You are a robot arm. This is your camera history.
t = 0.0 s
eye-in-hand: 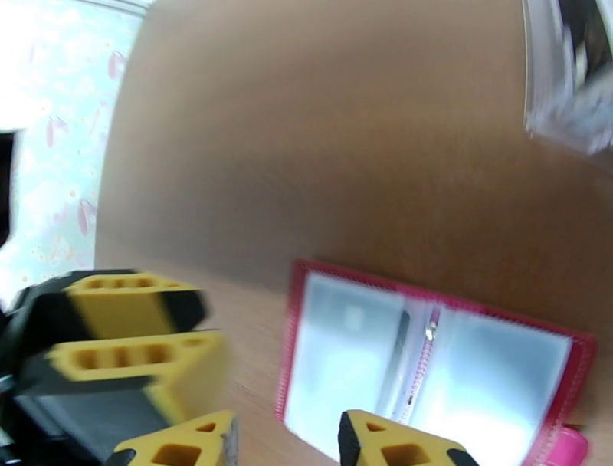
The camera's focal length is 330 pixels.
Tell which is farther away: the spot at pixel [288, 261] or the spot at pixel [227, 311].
The spot at pixel [227, 311] is the farther one.

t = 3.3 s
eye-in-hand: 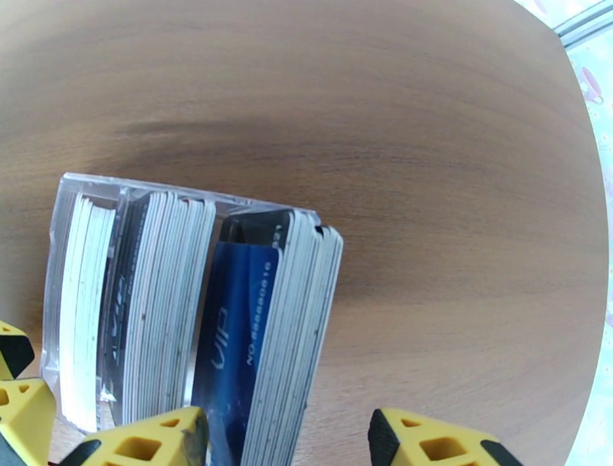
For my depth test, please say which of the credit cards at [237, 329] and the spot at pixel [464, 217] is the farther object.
The spot at pixel [464, 217] lies farther out.

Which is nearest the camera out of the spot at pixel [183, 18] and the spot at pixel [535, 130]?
The spot at pixel [183, 18], I think.

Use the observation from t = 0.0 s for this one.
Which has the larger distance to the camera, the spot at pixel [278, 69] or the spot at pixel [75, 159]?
I'd go with the spot at pixel [75, 159].

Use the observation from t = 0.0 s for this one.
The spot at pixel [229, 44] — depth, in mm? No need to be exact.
Depth: 240 mm.

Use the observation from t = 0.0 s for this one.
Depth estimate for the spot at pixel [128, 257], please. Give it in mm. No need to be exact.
That's 357 mm.

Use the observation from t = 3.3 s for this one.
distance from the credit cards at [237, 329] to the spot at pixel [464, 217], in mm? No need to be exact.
Roughly 162 mm.

